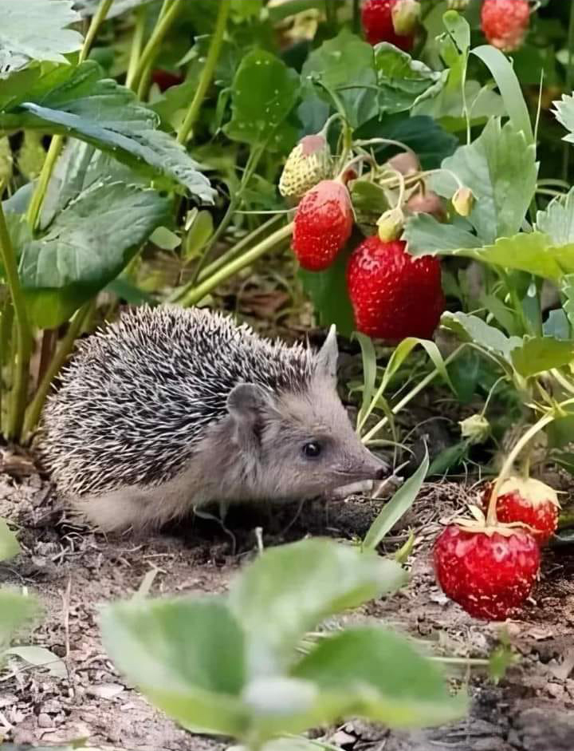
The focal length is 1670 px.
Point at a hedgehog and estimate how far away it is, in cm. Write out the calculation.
Location: (196, 420)
Edge pixels: (41, 424), (347, 420)
Size in pixels = √((347 - 41)² + (424 - 420)²) = 306 px
Physical size ≈ 12.8 cm
Distance from the camera = focal length · physical size / size in pixels = 1670 · 12.8 / 306 = 69.9 cm
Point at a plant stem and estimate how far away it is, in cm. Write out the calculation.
Location: (55, 367)
Edge pixels: (25, 439), (93, 298)
Size in pixels = √((93 - 25)² + (439 - 298)²) = 157 px
Physical size ≈ 7.0 cm
Distance from the camera = focal length · physical size / size in pixels = 1670 · 7.0 / 157 = 74.5 cm
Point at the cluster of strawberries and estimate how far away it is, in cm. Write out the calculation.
Location: (371, 263)
Edge pixels: (287, 160), (427, 337)
Size in pixels = √((427 - 287)² + (337 - 160)²) = 226 px
Physical size ≈ 9.0 cm
Distance from the camera = focal length · physical size / size in pixels = 1670 · 9.0 / 226 = 66.5 cm
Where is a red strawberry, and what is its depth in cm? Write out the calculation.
Location: (486, 569)
Edge pixels: (434, 557), (535, 579)
Size in pixels = √((535 - 434)² + (579 - 557)²) = 103 px
Physical size ≈ 3.5 cm
Distance from the camera = focal length · physical size / size in pixels = 1670 · 3.5 / 103 = 56.7 cm
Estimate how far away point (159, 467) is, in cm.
69.9
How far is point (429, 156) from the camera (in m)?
0.73
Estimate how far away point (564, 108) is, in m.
0.62
